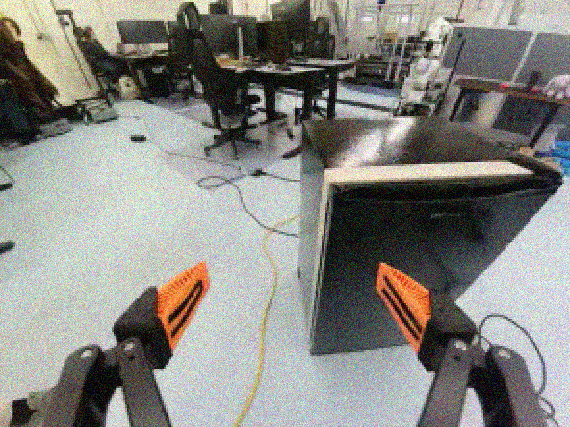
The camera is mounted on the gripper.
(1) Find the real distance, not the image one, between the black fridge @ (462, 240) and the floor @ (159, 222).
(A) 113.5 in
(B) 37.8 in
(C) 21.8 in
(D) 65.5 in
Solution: D
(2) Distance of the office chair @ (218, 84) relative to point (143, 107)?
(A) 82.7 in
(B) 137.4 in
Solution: B
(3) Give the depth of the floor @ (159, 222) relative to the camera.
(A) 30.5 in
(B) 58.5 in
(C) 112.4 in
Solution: B
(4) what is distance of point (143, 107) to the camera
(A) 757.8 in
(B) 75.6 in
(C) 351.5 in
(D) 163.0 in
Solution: D
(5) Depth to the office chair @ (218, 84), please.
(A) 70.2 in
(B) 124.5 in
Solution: A
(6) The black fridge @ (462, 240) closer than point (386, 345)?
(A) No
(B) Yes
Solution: B
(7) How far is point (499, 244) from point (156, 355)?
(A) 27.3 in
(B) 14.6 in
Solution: A
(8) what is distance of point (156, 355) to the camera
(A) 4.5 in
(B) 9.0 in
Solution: A
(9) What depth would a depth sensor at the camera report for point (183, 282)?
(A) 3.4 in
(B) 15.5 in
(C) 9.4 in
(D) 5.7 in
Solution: D
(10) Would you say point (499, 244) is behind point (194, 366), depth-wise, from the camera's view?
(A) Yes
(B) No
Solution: B
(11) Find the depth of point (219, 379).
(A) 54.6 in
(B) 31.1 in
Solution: B
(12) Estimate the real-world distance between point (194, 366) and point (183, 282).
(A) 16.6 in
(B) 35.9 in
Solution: B
